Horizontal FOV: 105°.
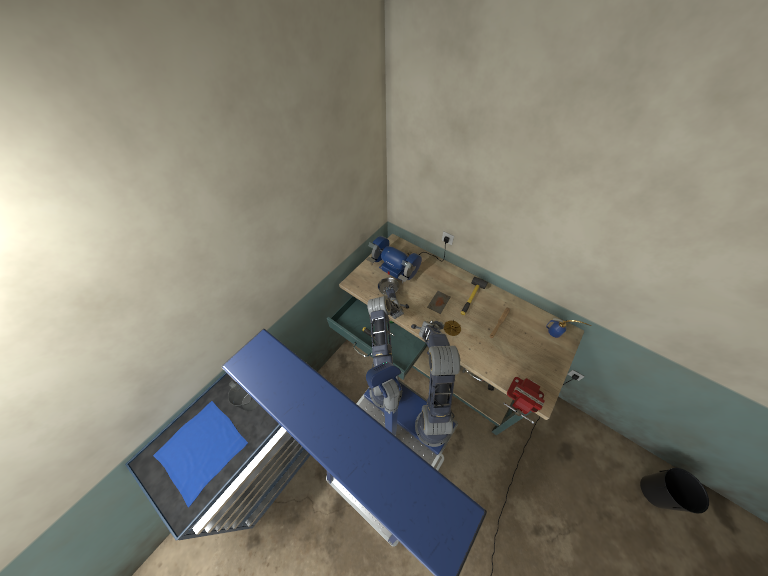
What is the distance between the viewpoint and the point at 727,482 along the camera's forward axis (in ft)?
6.411

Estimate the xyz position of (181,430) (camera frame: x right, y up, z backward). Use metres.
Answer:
(-1.026, -0.722, -1.492)

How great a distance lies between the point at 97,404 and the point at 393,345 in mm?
1449

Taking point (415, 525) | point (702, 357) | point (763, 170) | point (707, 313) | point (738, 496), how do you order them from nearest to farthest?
point (415, 525) → point (763, 170) → point (707, 313) → point (702, 357) → point (738, 496)

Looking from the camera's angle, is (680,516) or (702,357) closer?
(702,357)

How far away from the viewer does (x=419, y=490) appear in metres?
0.505

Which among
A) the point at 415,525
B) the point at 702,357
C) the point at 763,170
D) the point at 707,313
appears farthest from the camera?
the point at 702,357

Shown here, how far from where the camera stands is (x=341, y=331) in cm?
197.8

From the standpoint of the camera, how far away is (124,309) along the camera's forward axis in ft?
3.490

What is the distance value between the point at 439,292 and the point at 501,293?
42.7 cm

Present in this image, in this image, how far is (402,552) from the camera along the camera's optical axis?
1.922 meters

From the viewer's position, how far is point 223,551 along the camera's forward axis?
1.942 meters

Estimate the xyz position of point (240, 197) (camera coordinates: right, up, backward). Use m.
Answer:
(-0.594, 0.375, -1.218)

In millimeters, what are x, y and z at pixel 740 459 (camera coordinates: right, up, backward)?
(2142, -1031, -1769)

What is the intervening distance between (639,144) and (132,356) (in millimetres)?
2129

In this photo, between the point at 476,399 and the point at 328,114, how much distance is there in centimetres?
211.0

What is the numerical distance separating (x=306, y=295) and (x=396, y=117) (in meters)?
1.204

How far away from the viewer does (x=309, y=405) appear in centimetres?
59.2

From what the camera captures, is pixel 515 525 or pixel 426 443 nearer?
pixel 426 443

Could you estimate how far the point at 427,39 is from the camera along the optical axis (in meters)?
1.317

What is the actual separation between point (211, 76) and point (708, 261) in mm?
1993

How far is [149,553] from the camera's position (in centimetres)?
191.9

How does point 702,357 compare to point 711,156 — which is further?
point 702,357
